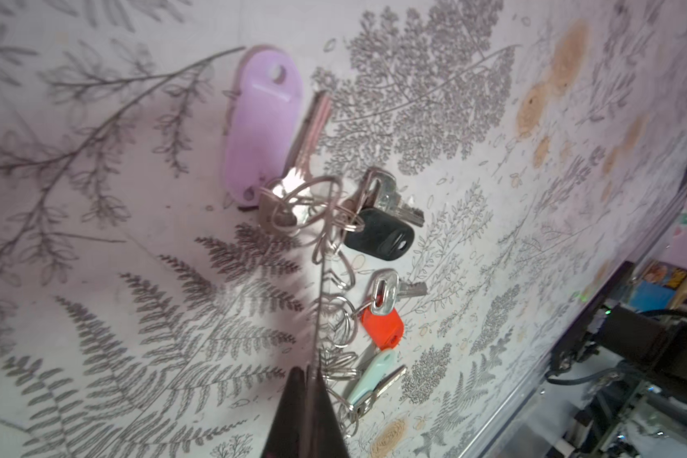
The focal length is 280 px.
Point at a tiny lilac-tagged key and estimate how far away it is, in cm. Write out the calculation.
Position in the image: (264, 120)
Endpoints: (231, 122), (293, 133)
Size in the image = sqrt((293 - 231)**2 + (133 - 122)**2) = 63 px
True size ~ 2.3 cm
Distance from the camera = focal length * true size / size in the image = 280 * 2.3 / 63 = 10.2 cm
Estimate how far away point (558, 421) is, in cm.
60.5
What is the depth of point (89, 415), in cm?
10.1
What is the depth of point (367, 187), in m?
0.127
